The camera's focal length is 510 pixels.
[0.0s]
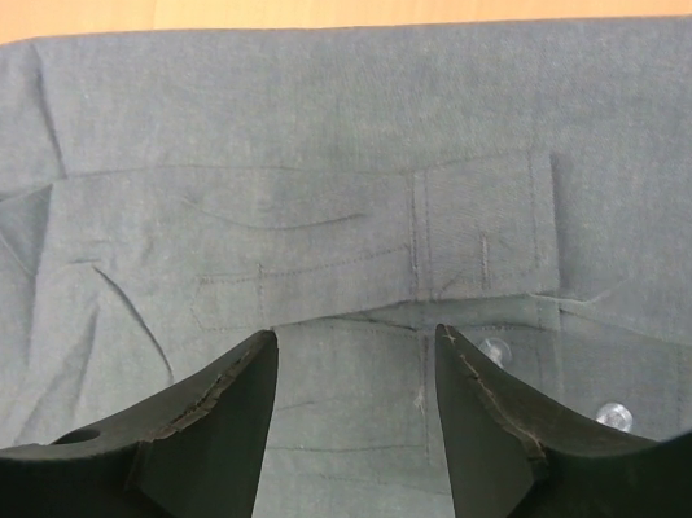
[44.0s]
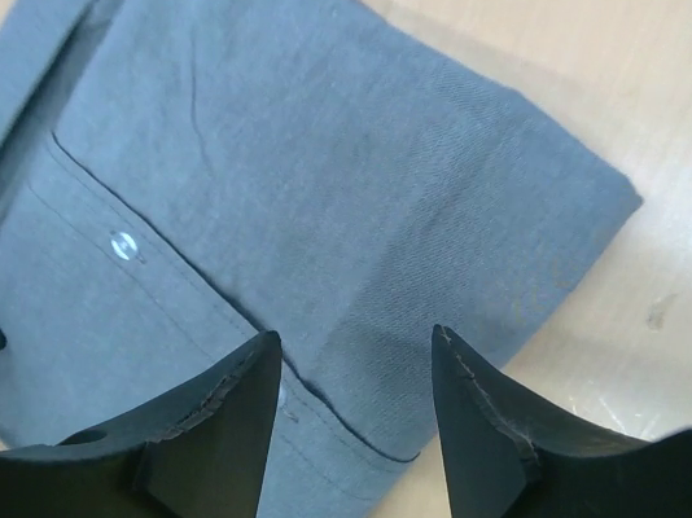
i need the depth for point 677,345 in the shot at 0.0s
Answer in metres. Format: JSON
{"value_m": 0.168}
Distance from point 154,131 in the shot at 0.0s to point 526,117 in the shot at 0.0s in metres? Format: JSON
{"value_m": 0.153}
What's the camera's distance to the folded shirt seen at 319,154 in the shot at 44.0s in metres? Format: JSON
{"value_m": 0.191}
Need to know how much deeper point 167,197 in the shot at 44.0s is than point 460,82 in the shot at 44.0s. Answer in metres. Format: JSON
{"value_m": 0.043}
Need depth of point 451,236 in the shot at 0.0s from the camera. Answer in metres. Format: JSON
{"value_m": 0.192}
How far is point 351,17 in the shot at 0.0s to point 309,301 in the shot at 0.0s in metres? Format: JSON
{"value_m": 0.112}
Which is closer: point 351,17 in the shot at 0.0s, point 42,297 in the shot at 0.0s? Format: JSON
{"value": "point 351,17 in the shot at 0.0s"}
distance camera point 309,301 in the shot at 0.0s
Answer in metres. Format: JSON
{"value_m": 0.212}
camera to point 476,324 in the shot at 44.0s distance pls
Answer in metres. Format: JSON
{"value_m": 0.176}
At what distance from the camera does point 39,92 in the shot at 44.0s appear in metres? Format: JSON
{"value_m": 0.227}
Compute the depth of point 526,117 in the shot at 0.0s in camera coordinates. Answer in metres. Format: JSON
{"value_m": 0.178}
